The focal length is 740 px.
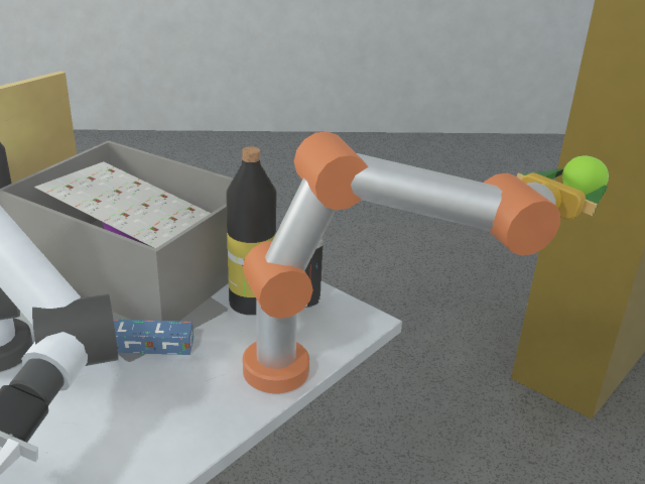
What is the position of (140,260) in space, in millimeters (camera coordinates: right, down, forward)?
(-310, 32, 1245)

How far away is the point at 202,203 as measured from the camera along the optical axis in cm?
153.0

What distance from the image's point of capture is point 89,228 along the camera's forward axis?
128.0cm

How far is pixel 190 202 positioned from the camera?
1545 millimetres

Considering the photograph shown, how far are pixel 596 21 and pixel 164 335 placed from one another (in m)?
1.261

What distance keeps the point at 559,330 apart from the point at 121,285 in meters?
1.363

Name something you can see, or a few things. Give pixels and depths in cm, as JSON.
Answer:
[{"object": "box", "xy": [154, 337], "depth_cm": 123.5}, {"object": "bottle", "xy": [248, 224], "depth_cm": 126.5}]

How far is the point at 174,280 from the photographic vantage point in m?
1.285

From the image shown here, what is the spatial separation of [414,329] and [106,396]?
154.4 cm

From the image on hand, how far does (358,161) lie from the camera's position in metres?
1.027

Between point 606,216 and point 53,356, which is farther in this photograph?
point 606,216

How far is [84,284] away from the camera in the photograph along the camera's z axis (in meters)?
1.361

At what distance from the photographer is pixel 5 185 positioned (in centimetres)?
140.4

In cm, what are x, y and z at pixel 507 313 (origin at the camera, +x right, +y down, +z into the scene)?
(65.7, 25.3, 266.1)

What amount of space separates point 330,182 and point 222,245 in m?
0.423

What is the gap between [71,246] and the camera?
52.40 inches
